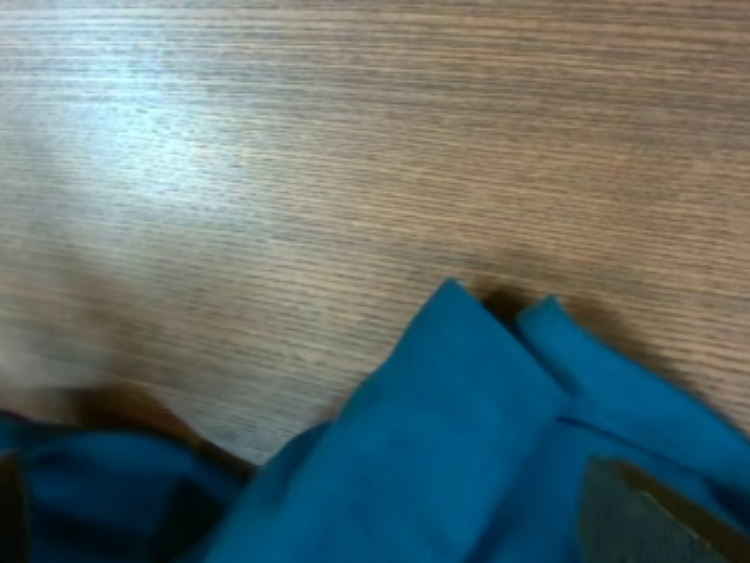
Question: Find the distance between the blue cloth seen at (416, 555) and the camera. (in centimeters) Answer in JSON.
Answer: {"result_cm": 21}

Question: What move in the plane normal to the approach direction makes the tool tip face the blue cloth seen at (416, 555) head-on in centimeters? Answer in JSON. Positive means left and up.
Answer: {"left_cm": -3, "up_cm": -10}

